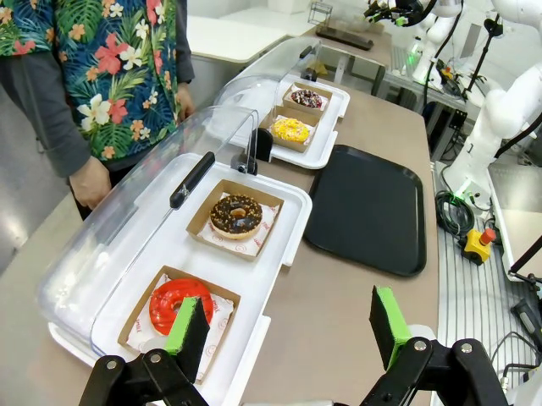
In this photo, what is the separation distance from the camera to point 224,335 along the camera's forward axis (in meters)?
0.410

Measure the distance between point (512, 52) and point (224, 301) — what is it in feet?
11.675

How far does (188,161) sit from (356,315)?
351 millimetres

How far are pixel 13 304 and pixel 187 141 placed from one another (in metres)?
1.649

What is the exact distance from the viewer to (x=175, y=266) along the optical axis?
48.1cm

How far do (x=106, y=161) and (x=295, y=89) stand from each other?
61.2 cm

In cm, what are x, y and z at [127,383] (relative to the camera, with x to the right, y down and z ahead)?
(-4.8, 6.0, 8.4)

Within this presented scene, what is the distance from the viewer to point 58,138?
0.442m

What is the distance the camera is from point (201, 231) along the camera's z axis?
53.0 cm

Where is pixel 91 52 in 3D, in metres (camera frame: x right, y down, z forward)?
(-0.323, -0.281, 0.438)

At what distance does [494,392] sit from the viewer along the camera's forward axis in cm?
6.2

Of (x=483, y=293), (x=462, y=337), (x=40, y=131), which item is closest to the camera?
(x=40, y=131)

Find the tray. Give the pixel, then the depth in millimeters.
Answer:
(368, 207), 641 millimeters

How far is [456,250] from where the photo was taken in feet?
2.509

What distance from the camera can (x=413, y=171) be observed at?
0.763 meters

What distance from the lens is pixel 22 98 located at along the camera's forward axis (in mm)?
385

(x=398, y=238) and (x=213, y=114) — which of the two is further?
(x=398, y=238)
